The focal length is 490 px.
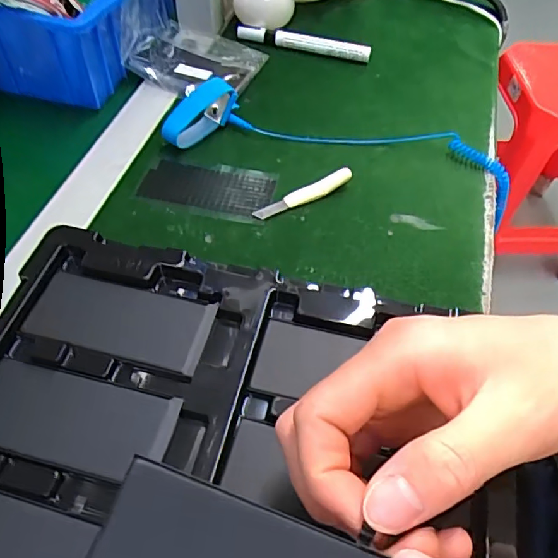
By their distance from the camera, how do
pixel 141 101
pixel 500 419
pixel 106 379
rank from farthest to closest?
pixel 141 101 > pixel 106 379 > pixel 500 419

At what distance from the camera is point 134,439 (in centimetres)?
23.6

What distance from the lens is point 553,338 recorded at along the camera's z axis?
174mm

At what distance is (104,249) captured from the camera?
0.294m

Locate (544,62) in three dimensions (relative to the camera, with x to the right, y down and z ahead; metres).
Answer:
(0.547, -0.445, 1.016)

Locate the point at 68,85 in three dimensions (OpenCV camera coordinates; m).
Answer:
(-0.183, -0.168, 0.429)

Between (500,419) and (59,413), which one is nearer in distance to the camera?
(500,419)

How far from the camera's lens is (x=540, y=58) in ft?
3.336

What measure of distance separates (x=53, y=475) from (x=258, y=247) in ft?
0.653

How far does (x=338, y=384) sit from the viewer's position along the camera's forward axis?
0.165 metres

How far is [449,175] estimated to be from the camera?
1.390 feet

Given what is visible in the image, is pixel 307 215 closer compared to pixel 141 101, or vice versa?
pixel 307 215

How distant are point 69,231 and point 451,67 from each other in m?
0.414

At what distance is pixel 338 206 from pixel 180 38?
27.2 cm

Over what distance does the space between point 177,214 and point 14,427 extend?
19.5cm

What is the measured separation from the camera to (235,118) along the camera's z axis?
436 mm

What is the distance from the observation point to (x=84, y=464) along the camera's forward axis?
0.229 metres

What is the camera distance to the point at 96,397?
24.6 centimetres

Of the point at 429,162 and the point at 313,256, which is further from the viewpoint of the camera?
the point at 429,162

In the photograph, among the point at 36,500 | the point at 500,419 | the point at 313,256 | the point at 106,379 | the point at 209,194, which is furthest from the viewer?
the point at 209,194

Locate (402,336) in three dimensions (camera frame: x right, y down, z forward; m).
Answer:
(0.042, 0.020, 0.168)

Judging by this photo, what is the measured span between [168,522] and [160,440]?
0.107 metres

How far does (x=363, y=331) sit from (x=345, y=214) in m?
0.144
